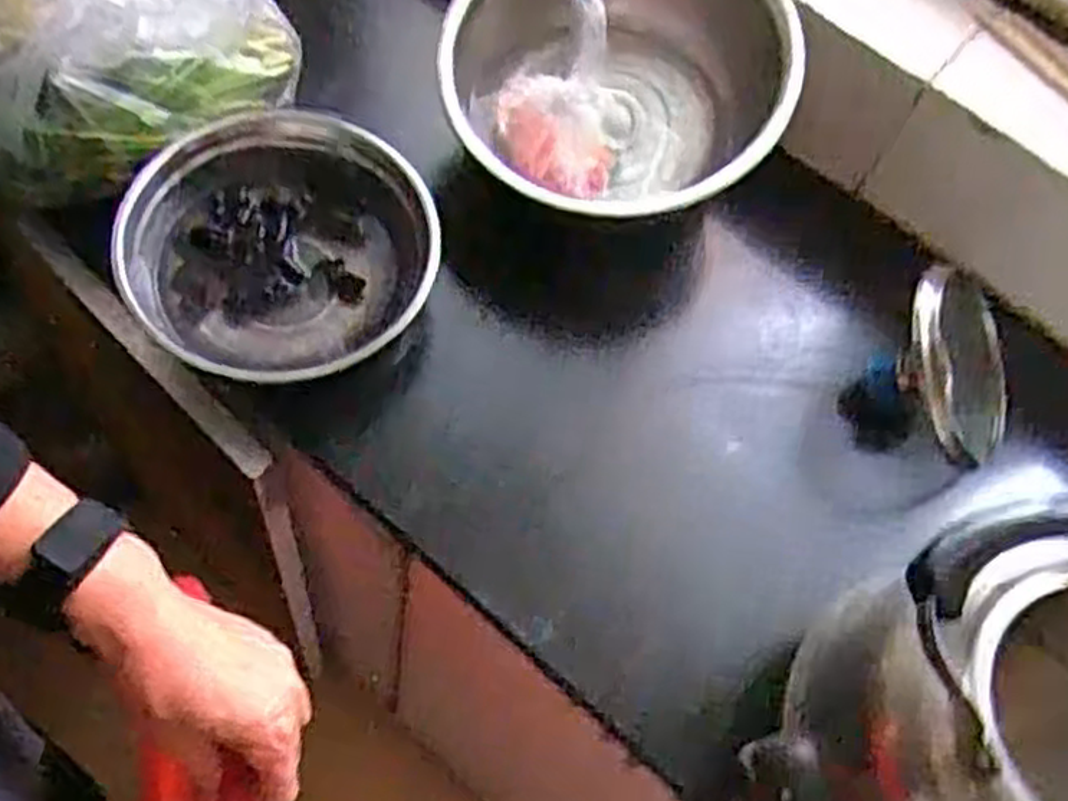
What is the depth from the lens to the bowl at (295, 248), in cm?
74.4
